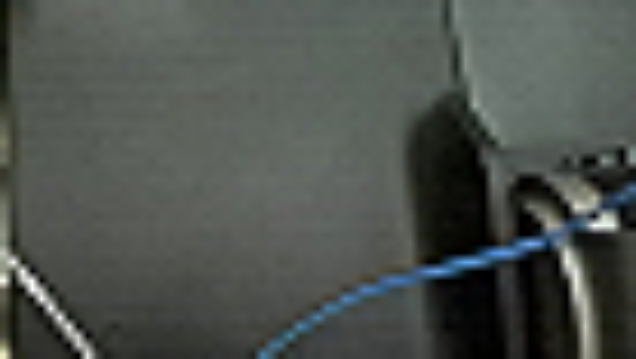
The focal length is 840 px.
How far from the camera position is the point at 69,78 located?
1.387 ft

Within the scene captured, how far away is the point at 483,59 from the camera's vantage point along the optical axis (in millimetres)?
477

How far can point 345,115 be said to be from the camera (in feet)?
1.413

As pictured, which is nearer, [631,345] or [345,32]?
[631,345]

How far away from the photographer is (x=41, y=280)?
0.410 metres

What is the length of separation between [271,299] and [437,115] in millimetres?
125

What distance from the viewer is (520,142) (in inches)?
18.44

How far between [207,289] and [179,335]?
24 millimetres

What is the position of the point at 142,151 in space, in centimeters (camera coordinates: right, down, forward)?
(-8.3, -1.4, 42.2)

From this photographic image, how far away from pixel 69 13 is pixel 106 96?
0.045 metres

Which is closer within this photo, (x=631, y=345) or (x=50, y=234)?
(x=631, y=345)

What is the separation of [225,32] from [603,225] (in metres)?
0.212

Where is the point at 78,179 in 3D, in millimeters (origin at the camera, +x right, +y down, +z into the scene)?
(-111, -1, 418)

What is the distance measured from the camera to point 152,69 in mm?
428

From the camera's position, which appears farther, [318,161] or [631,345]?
[318,161]

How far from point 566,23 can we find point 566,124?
66 mm

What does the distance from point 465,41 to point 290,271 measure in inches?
6.69

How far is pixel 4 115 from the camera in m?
0.418

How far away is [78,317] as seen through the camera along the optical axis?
1.344ft

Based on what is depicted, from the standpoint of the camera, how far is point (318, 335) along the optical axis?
1.351 feet

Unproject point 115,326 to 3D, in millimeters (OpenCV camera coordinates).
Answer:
(-91, 67, 410)
